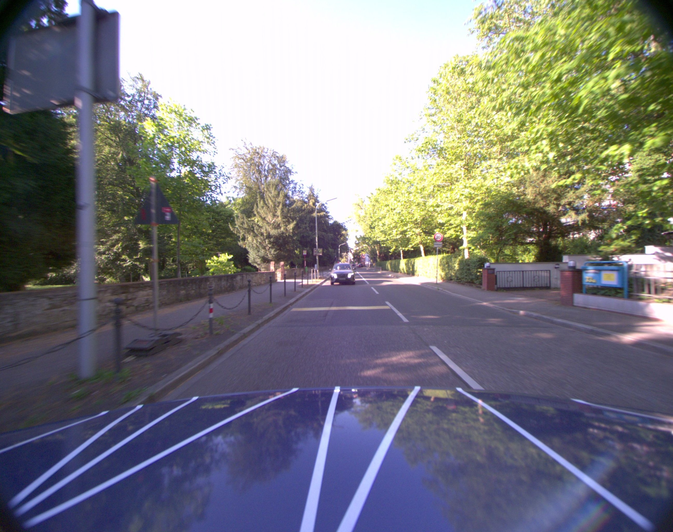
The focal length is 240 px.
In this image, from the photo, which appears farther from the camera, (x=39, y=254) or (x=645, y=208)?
(x=645, y=208)

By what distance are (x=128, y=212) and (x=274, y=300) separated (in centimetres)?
2513

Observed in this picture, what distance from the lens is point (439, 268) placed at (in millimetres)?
18598

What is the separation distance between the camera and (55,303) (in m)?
5.01

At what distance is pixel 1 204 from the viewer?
170 inches

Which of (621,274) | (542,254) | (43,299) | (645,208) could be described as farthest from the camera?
(542,254)

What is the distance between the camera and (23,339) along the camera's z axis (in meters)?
4.48

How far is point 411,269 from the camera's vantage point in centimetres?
2728

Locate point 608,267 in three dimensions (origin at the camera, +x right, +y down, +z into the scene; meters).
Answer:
(8.24, -0.04, 7.19)

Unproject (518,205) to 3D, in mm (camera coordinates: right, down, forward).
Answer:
(9508, -3296, 12455)

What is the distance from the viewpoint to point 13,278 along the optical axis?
597 centimetres

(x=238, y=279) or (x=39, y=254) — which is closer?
(x=39, y=254)

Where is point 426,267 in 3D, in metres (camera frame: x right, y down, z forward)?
(8.12, -0.13, 21.73)

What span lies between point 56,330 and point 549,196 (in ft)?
65.3

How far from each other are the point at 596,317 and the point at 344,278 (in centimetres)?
1306

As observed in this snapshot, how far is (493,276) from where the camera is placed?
481 inches

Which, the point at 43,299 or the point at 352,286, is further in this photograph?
the point at 352,286

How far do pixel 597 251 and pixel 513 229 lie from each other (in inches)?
210

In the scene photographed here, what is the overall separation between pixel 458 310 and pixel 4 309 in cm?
1079

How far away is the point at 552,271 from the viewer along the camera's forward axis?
1242 cm

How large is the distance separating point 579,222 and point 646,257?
10.9 ft

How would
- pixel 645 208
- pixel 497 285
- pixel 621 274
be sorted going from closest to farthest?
pixel 621 274 < pixel 645 208 < pixel 497 285

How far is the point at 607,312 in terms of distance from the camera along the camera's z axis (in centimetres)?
662
